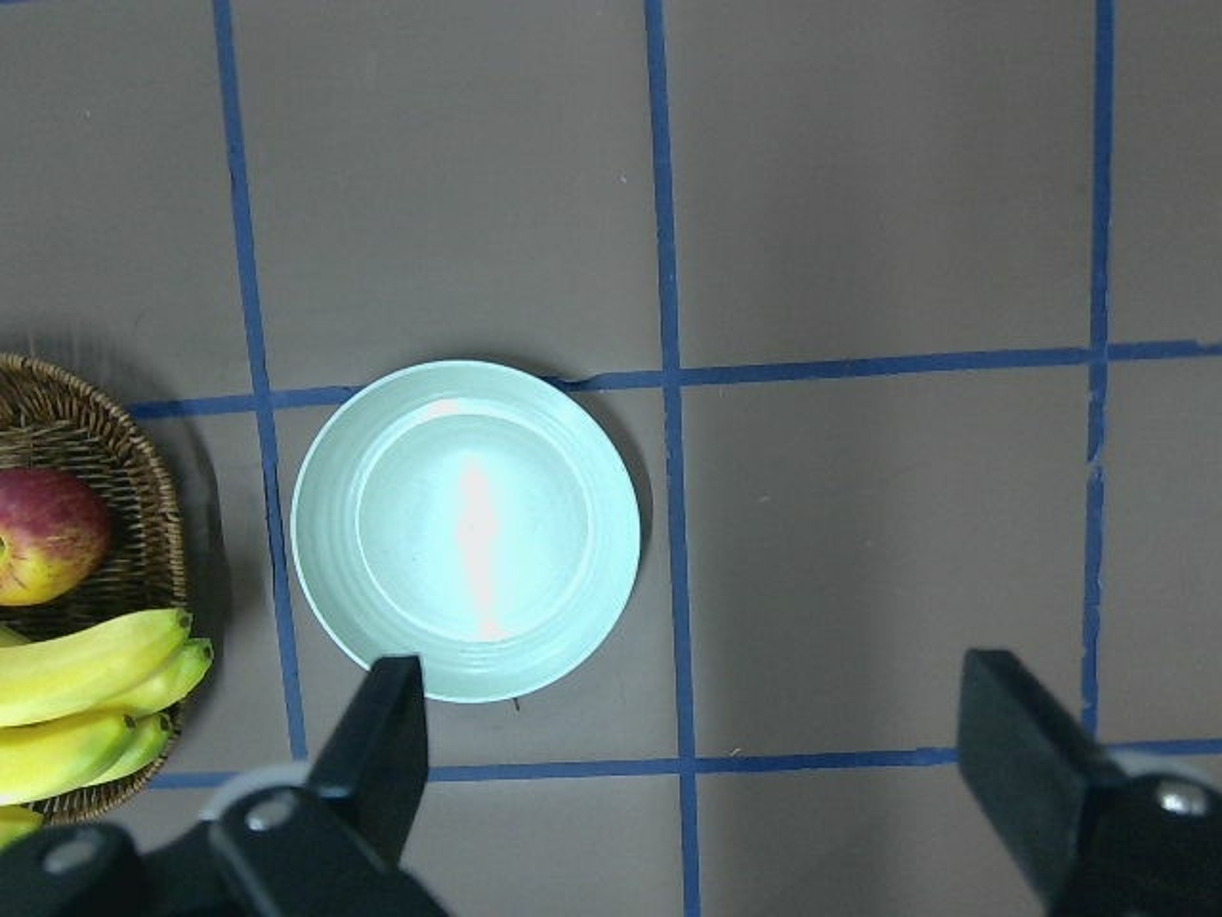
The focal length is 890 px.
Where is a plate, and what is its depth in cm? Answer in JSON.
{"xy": [464, 524], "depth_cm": 52.1}
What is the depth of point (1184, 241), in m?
0.490
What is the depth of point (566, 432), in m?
0.504
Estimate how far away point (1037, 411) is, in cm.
50.5
